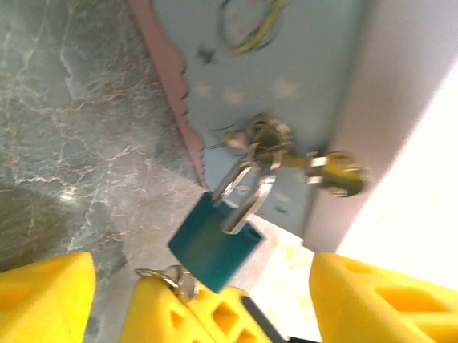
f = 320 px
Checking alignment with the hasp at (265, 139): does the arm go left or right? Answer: right
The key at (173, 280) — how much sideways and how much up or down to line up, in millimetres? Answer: 10 left and 19 down
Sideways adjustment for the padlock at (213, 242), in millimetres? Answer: 4 right
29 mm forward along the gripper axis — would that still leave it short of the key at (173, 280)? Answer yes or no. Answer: no
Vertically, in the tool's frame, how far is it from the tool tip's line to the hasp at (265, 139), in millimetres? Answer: 36 up
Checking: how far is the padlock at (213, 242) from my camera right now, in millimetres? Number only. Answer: 104
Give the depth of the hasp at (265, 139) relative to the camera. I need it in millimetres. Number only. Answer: 91
